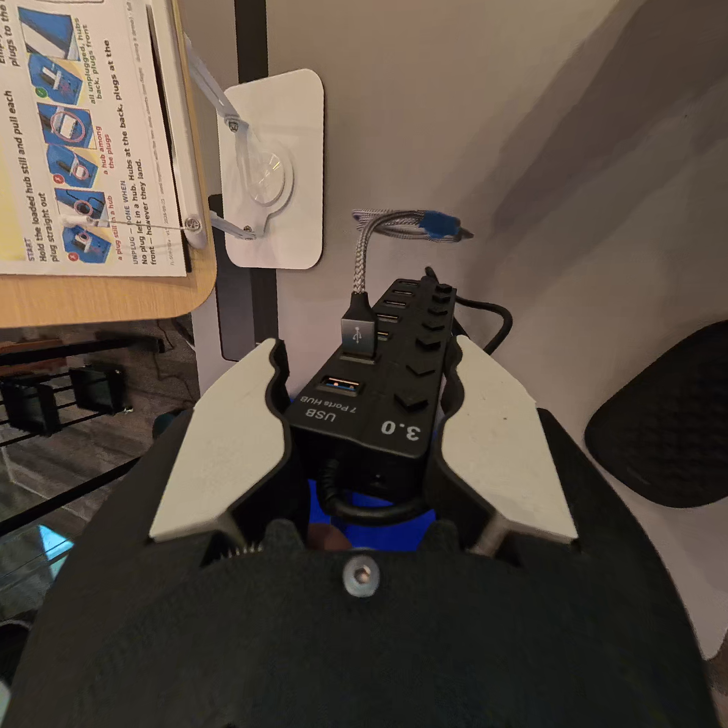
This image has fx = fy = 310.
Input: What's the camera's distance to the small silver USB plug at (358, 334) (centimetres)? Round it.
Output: 12 cm.
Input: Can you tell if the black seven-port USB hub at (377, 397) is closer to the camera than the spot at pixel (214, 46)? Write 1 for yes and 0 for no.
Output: 1
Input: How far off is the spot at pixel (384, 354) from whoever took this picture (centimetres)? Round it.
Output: 13 cm or so.
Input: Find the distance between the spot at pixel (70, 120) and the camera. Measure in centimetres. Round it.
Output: Approximately 23 cm.
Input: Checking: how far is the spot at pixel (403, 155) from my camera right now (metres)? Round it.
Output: Somewhere near 0.35 m.
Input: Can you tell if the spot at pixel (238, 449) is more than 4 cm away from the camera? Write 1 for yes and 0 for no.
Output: 1
